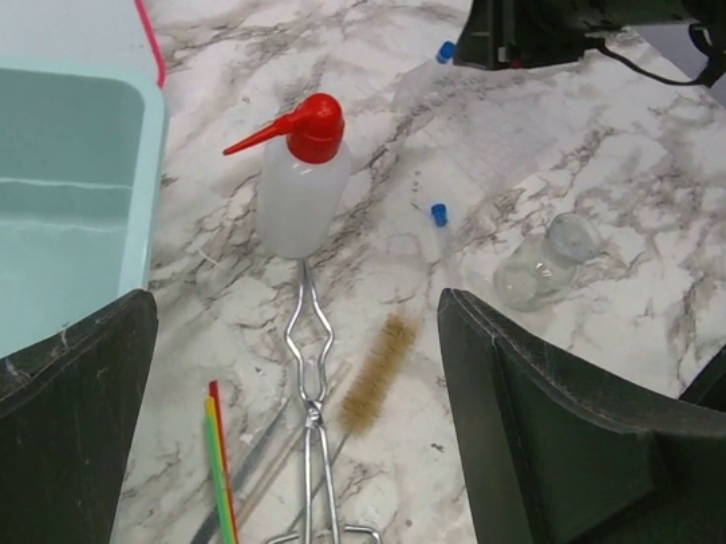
[request] Measuring x from the photo's centre, increasing to the left, is the bottle @ <537, 269>'s horizontal error negative or positive?
[reply] negative
[request] Which side of the frame should the arm head for if it wants to touch the bottle @ <537, 269>: right or left?
[reply] right
